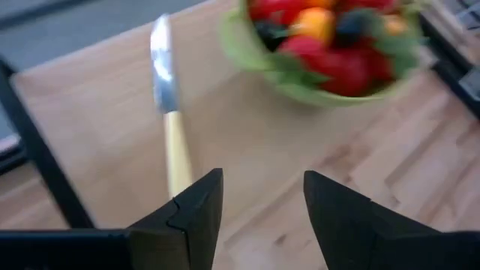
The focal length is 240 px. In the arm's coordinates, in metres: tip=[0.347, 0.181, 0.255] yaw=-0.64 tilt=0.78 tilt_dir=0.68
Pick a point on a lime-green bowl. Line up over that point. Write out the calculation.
Lime-green bowl: at (244, 49)
Going straight down, the gripper lands at: (226, 206)
Error right in the picture ≈ -0.004 m
Error up in the picture ≈ 0.091 m
Picture right, in the arm's axes = (cos(yaw), sin(yaw)) = (cos(-0.64), sin(-0.64)) = (0.802, -0.597)
Picture up, in the arm's axes = (-sin(yaw), cos(yaw)) = (0.597, 0.802)
Move = error right * picture right + error up * picture up = -0.004 * (0.802, -0.597) + 0.091 * (0.597, 0.802) = (0.051, 0.075) m
Target = tip + move = (0.347, 0.181) + (0.051, 0.075) = (0.398, 0.256) m
Length of the move = sqrt(0.051^2 + 0.075^2) = 0.091 m
Lined up before the move (within 0.02 m)? 0.091 >= 0.02, so no
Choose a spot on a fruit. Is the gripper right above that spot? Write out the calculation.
Fruit: at (312, 25)
Going straight down, the gripper lands at: (226, 206)
Error right in the picture ≈ 0.040 m
Error up in the picture ≈ 0.110 m
Picture right, in the arm's axes = (cos(yaw), sin(yaw)) = (cos(-0.64), sin(-0.64)) = (0.802, -0.597)
Picture up, in the arm's axes = (-sin(yaw), cos(yaw)) = (0.597, 0.802)
Move = error right * picture right + error up * picture up = 0.040 * (0.802, -0.597) + 0.110 * (0.597, 0.802) = (0.098, 0.064) m
Target = tip + move = (0.347, 0.181) + (0.098, 0.064) = (0.445, 0.245) m
Length of the move = sqrt(0.098^2 + 0.064^2) = 0.117 m
Lined up (within 0.02 m)? 0.117 >= 0.02, so no
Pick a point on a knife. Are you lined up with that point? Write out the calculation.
Knife: at (178, 166)
Going straight down, the gripper lands at: (226, 206)
Error right in the picture ≈ -0.040 m
Error up in the picture ≈ 0.031 m
Picture right, in the arm's axes = (cos(yaw), sin(yaw)) = (cos(-0.64), sin(-0.64)) = (0.802, -0.597)
Picture up, in the arm's axes = (-sin(yaw), cos(yaw)) = (0.597, 0.802)
Move = error right * picture right + error up * picture up = -0.040 * (0.802, -0.597) + 0.031 * (0.597, 0.802) = (-0.014, 0.049) m
Target = tip + move = (0.347, 0.181) + (-0.014, 0.049) = (0.333, 0.230) m
Length of the move = sqrt((-0.014)^2 + 0.049^2) = 0.051 m
Lined up (within 0.02 m)? 0.051 >= 0.02, so no
